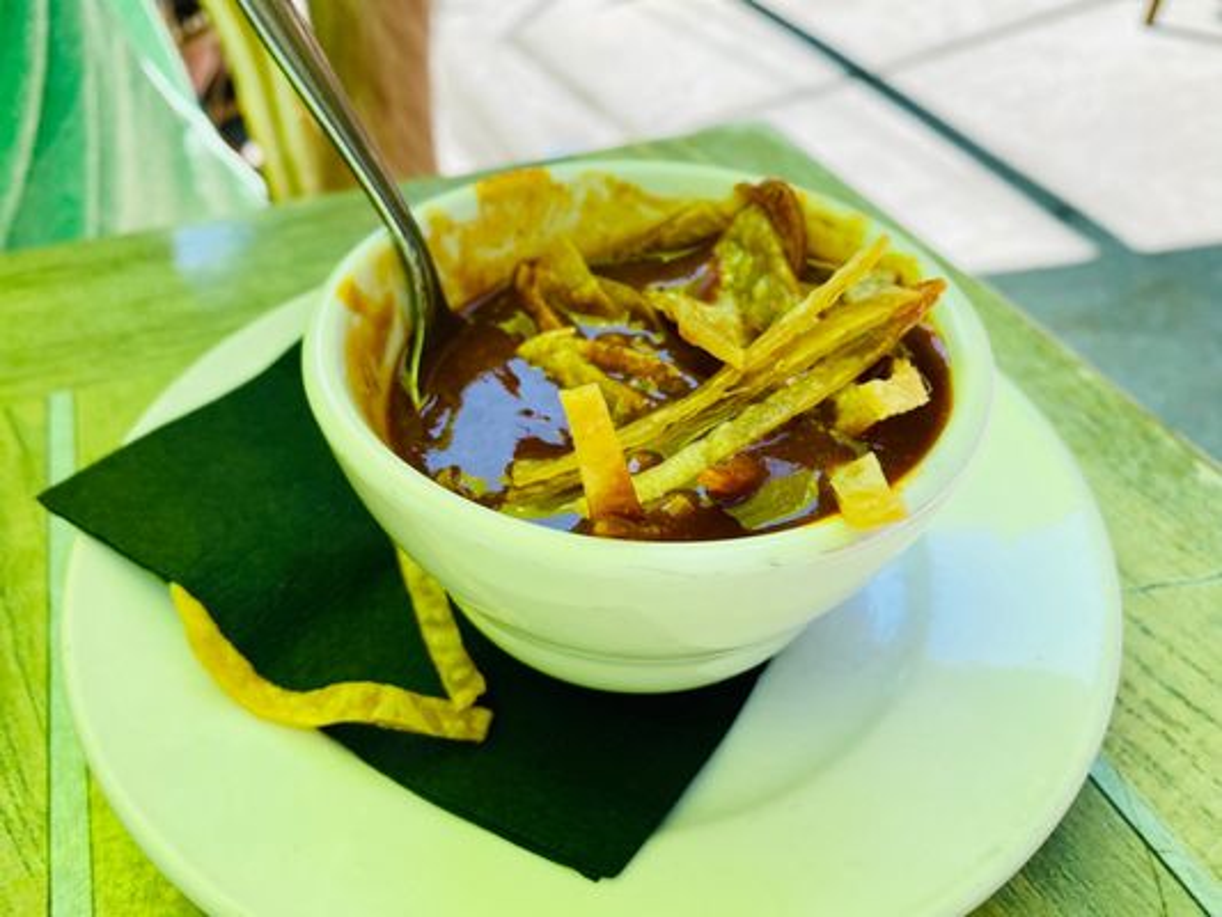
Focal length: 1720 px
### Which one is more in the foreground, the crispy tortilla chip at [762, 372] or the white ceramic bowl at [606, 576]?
The white ceramic bowl is nearer.

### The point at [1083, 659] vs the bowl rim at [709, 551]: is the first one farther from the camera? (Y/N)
Y

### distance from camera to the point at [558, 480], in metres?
Its depth is about 0.296 meters.

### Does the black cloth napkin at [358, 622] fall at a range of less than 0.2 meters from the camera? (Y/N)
N

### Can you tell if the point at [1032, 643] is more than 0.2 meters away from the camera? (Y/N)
Y

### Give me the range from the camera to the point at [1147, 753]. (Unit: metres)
Maybe 0.315 meters.

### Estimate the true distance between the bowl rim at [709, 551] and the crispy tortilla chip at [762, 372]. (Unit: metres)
About 0.053 meters, straight-line.

